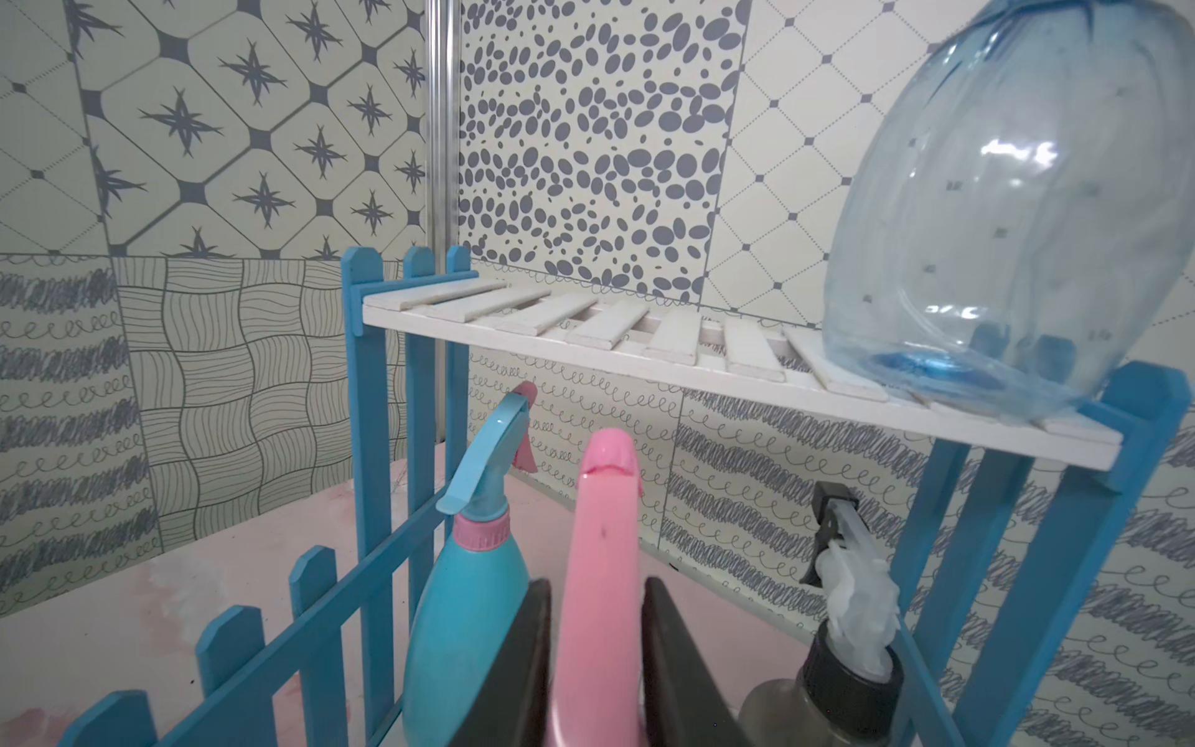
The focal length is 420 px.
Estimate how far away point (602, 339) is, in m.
0.16
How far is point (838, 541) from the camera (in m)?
0.18
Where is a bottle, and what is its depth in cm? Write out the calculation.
Position in the image: (475, 589)
Endpoints: (438, 558), (528, 576)
Size in pixels = sqrt((528 - 438)^2 + (576 - 558)^2) = 92 px
Physical size: about 5.1 cm
Depth = focal length * physical size / size in pixels = 420 * 5.1 / 92 = 23.3 cm
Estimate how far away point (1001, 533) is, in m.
0.18
